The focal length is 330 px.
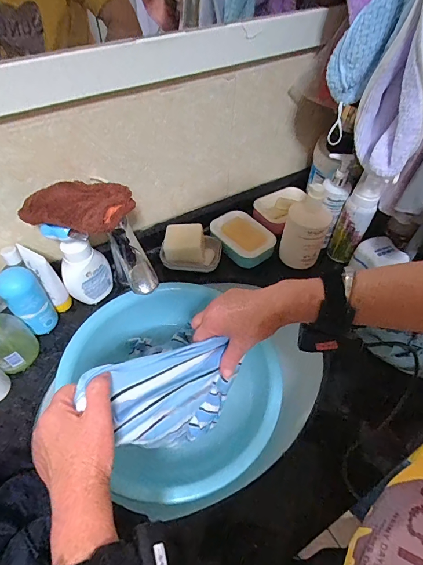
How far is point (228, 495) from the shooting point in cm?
45.3

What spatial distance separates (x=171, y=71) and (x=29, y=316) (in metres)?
0.475

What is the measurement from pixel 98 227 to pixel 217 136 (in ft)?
0.984

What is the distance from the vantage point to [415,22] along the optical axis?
0.361 m

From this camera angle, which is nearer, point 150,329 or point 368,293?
point 368,293

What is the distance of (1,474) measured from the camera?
0.423 m

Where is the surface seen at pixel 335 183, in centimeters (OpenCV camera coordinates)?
(22.8, -18.2, 61.4)

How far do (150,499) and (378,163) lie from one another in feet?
1.799

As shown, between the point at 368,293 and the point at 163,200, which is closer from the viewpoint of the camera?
the point at 368,293

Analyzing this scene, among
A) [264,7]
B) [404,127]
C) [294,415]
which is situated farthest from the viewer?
[264,7]

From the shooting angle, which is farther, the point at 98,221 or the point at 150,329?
the point at 150,329

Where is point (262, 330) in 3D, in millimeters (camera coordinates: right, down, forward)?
(58, 55, 382)

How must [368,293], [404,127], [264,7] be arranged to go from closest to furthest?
[368,293] → [404,127] → [264,7]

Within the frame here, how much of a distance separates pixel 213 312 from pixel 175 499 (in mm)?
251

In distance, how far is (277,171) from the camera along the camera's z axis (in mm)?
736

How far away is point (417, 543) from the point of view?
20.2 cm

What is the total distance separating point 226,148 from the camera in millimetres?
630

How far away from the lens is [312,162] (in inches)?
29.19

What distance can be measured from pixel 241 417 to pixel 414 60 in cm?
54.0

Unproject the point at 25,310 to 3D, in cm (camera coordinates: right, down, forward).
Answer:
(-28.6, 4.3, 51.3)

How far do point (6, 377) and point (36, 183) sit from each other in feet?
0.979

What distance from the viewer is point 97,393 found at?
1.081 feet

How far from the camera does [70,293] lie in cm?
58.8
